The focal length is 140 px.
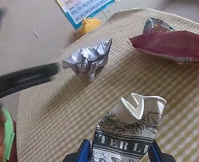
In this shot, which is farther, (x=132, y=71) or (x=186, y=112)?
(x=132, y=71)

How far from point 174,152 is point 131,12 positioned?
0.437 metres

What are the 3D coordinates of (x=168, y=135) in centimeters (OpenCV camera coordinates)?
(8.3, 6.3, 13.6)

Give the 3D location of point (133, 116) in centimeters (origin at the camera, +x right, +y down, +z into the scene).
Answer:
(2.6, 2.6, 9.7)

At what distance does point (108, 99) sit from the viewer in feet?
0.712

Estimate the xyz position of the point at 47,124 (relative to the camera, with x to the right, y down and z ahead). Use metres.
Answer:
(-0.110, 0.083, 0.252)

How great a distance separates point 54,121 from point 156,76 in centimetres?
20.5

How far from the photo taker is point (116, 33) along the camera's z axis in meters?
0.360

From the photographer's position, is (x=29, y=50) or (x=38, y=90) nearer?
(x=38, y=90)

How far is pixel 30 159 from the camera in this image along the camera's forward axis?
0.213 m

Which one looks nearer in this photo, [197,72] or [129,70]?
[197,72]

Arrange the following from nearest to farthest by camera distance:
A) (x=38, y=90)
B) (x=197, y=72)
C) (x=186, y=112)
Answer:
(x=186, y=112) → (x=197, y=72) → (x=38, y=90)

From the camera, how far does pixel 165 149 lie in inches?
5.02

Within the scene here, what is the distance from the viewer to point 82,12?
746mm

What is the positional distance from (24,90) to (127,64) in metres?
0.361

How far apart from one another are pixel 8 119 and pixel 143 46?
15.61 inches

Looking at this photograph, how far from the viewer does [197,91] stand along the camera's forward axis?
15.3 centimetres

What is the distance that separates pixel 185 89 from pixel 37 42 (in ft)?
2.190

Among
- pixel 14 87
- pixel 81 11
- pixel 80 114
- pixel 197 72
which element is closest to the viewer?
pixel 14 87

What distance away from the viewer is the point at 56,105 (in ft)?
0.902

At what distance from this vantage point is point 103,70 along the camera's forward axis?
274mm

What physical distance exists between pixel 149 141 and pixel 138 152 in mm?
12

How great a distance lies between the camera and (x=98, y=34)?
0.405 metres
